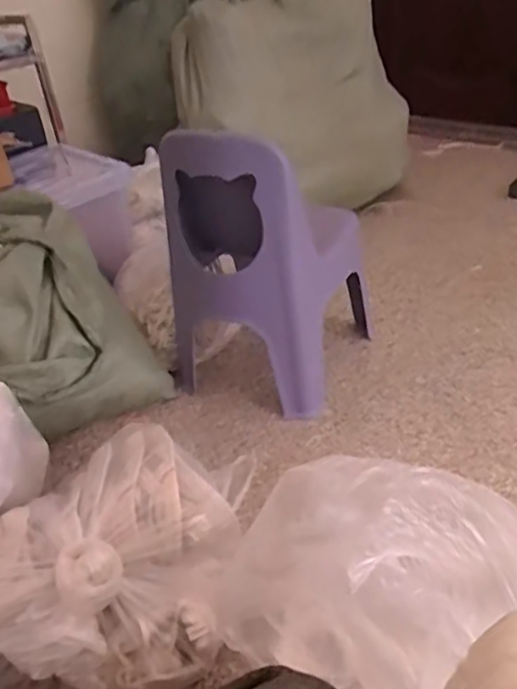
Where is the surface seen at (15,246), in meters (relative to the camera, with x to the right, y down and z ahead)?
(-0.476, -0.191, 1.270)

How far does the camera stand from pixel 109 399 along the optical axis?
133.6cm

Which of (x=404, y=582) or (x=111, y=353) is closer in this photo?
(x=404, y=582)

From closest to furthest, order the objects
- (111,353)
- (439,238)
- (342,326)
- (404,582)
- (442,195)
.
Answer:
(404,582) < (111,353) < (342,326) < (439,238) < (442,195)

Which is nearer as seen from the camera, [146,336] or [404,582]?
[404,582]

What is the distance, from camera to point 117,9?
1.816 m

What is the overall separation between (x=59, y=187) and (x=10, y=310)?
429 millimetres

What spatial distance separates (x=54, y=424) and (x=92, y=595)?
0.570 metres

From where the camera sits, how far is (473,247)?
1.836 metres

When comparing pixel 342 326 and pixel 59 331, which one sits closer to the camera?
pixel 59 331

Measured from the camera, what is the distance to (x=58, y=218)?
1272mm

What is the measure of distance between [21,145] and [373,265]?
94.5 centimetres

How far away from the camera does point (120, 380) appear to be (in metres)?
1.329

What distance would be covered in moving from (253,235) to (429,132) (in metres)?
1.722

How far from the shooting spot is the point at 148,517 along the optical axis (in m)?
0.853

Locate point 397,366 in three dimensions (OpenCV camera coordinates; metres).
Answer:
(0.315, 0.050, 1.434)

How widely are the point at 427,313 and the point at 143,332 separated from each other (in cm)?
70.1

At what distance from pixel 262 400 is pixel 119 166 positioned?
0.690 m

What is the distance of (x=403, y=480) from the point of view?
64.4cm

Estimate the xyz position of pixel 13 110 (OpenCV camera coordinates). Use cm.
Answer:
(-64.4, -61.3, 171.2)

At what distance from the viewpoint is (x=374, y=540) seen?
1.900 ft

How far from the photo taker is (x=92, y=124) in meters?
2.252

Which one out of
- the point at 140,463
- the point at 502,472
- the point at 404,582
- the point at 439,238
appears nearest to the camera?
the point at 404,582
